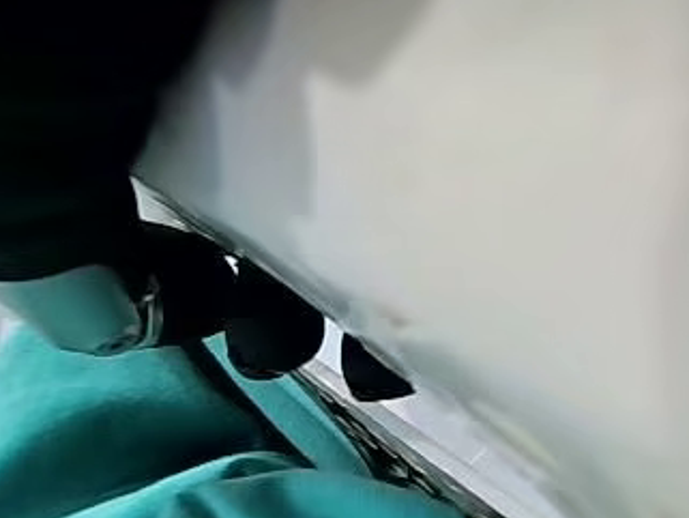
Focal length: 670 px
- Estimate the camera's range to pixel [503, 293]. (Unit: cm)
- 6.3 centimetres.
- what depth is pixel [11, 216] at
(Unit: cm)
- 8.0 centimetres.
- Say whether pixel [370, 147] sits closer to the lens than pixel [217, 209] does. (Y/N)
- Y.
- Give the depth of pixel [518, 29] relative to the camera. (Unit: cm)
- 5.1 centimetres.
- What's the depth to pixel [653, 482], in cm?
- 6.3 centimetres.
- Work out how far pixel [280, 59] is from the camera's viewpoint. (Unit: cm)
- 6.5 centimetres.
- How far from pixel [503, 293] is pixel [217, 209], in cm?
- 3.7 centimetres.
